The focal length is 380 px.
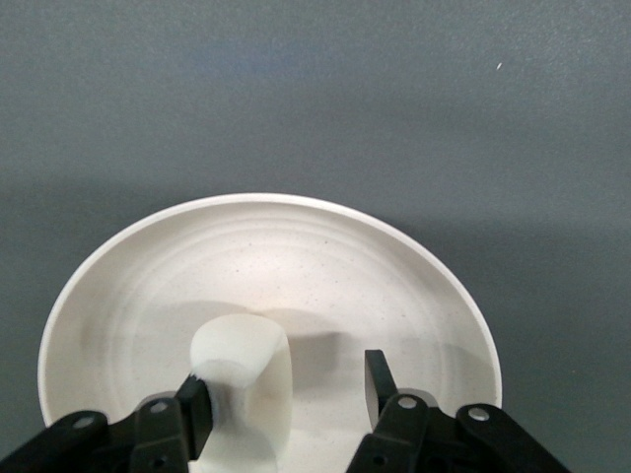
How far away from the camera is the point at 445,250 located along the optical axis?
0.170 m

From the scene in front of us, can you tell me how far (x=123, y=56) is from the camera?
0.148 meters

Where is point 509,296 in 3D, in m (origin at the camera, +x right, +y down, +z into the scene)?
(0.088, 0.026, 0.176)

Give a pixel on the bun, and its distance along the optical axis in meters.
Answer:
(246, 379), 0.134 meters

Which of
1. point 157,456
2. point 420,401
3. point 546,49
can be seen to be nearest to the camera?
point 157,456

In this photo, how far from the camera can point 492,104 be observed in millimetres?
152

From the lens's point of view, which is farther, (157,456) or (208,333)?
(208,333)

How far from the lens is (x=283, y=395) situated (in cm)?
15.8

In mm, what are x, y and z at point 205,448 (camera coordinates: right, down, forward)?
(-42, 78, 141)

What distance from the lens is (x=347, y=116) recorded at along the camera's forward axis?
0.505 ft

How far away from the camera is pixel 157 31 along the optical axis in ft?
0.476

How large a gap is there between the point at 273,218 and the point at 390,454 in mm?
97

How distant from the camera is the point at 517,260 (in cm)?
17.1

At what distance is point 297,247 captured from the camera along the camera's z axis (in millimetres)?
164

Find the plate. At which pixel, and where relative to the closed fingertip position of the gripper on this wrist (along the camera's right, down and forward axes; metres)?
[325,265], offset (0.013, -0.051, 0.003)

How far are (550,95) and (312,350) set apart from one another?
0.492 ft

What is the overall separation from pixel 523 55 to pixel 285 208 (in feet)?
0.358

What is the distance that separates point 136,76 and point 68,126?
0.120 feet

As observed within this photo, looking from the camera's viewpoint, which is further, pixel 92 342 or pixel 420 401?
pixel 92 342
